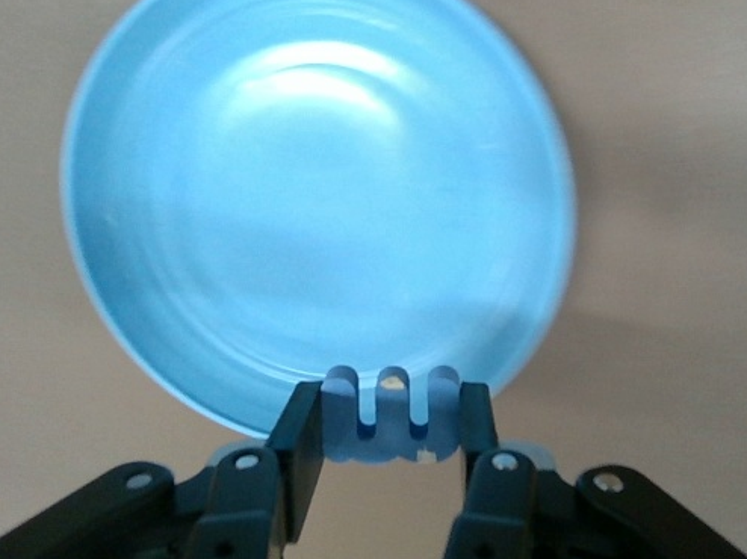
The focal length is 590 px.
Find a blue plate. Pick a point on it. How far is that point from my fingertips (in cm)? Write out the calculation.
Where the fingertips would meet: pixel (389, 436), depth ≈ 16.4 cm
Blue plate: pixel (319, 179), depth ≈ 24.1 cm
Forward = object depth - fingertip depth = 24.1 - 16.4 = 7.7 cm
Right of the fingertips ≈ -3.4 cm
Down from the fingertips ≈ -7.7 cm
Straight-line distance = √(forward² + right² + down²) = √(7.7² + (-3.4)² + (-7.7)²) = 11.4 cm
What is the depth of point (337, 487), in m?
0.284
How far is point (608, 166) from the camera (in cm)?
23.4
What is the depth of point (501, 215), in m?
0.233
